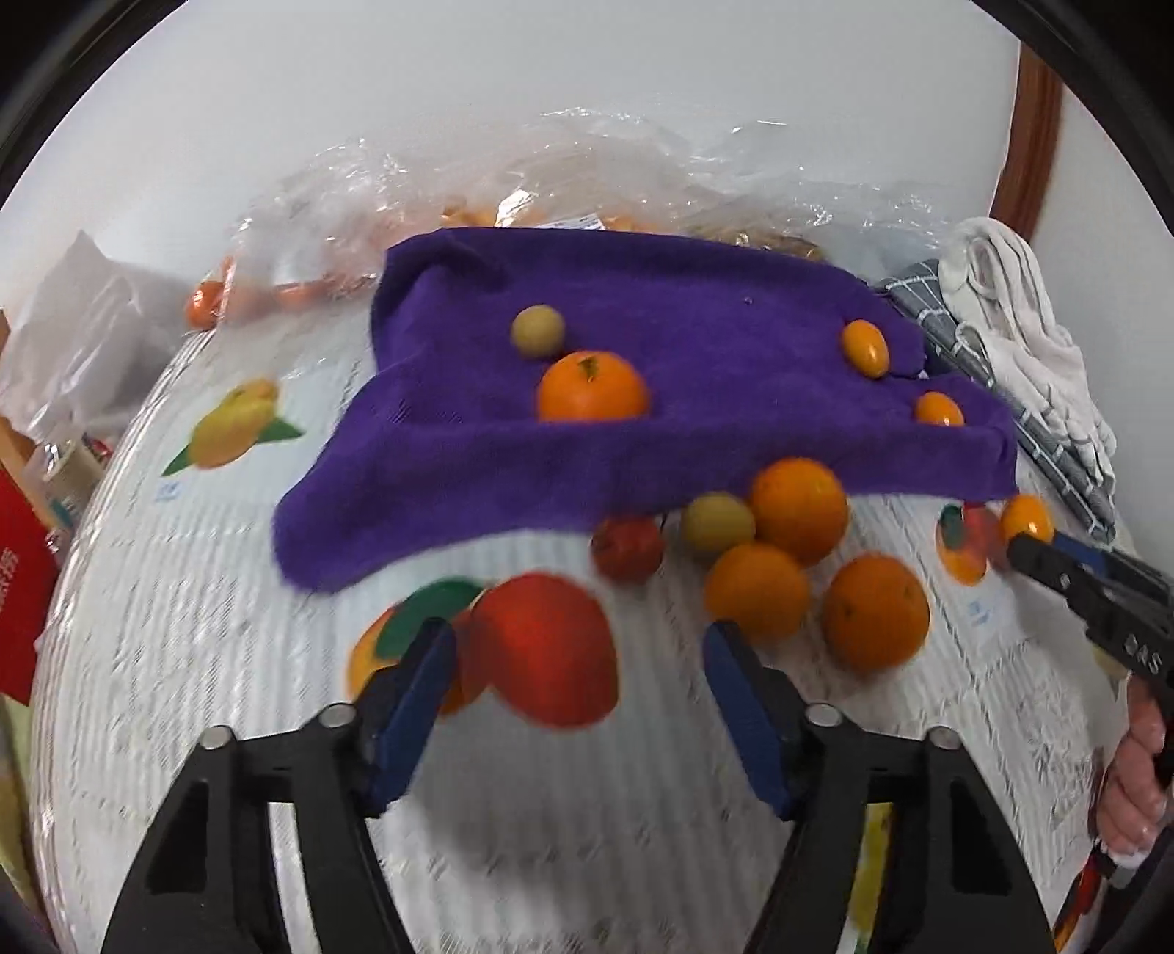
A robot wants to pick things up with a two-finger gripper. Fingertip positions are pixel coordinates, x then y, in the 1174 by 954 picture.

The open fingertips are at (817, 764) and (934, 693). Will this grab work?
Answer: No

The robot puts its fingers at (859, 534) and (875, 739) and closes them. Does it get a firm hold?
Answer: Yes

